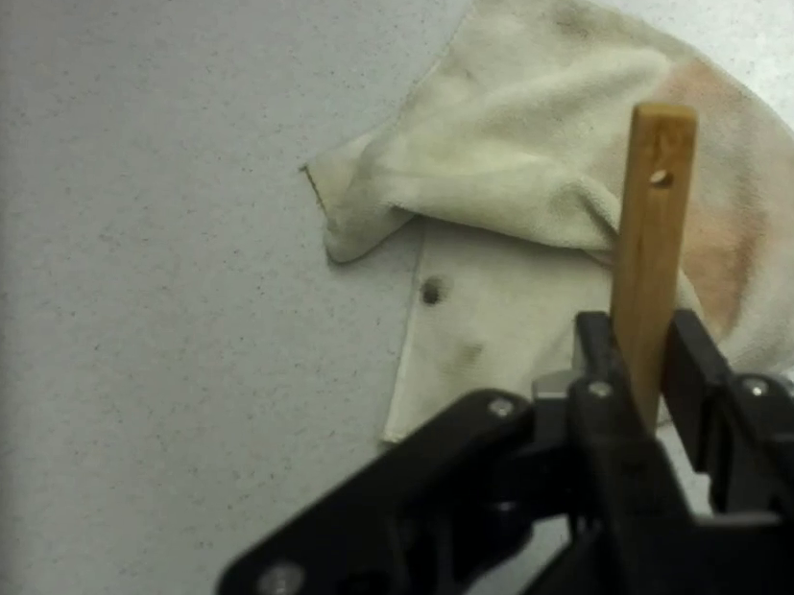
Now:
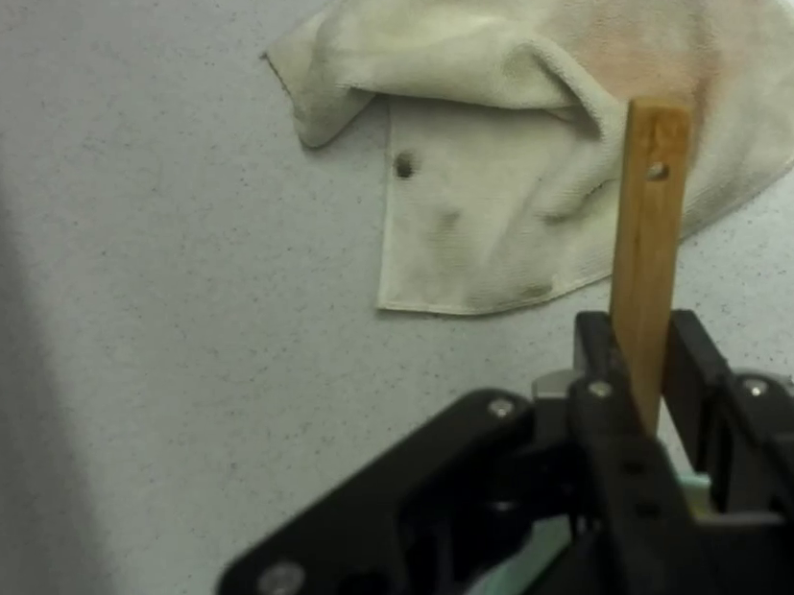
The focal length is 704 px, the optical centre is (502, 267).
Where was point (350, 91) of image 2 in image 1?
[391, 209]
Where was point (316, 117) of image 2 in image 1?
[350, 231]
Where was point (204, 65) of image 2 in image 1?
[242, 171]
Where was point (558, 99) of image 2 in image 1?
[600, 241]
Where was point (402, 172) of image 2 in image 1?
[429, 297]
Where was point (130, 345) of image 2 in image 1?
[102, 451]
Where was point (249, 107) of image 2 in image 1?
[279, 216]
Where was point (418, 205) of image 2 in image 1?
[440, 334]
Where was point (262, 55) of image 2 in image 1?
[302, 167]
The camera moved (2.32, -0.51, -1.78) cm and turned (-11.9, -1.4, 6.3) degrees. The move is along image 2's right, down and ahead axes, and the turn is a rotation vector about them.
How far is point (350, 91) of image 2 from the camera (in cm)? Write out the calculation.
Match in image 1: (391, 209)
Lens distortion: small
With the camera's turn undone = (391, 209) rotated by (11.9, 1.4, -6.3) degrees = (391, 70)
Parallax in x = 391 − 350 = 41 px
Pixels from centre = 391 − 502 = -111 px
Depth = (focal length × move right − pixels from centre × move ahead) ÷ parallax = (704 × 2.32 − (-111) × (-1.78)) ÷ 41 = (1633.28 − 197.58) ÷ 41 = 1435.7 ÷ 41 = 35.0 cm
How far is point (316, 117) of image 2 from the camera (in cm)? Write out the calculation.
Match in image 1: (350, 231)
Lens distortion: small
With the camera's turn undone = (350, 231) rotated by (11.9, 1.4, -6.3) degrees = (352, 98)
Parallax in x = 352 − 316 = 36 px
Pixels from centre = 352 − 502 = -150 px
Depth = (focal length × move right − pixels from centre × move ahead) ÷ parallax = (704 × 2.32 − (-150) × (-1.78)) ÷ 36 = (1633.28 − 267) ÷ 36 = 1366.28 ÷ 36 = 38.0 cm
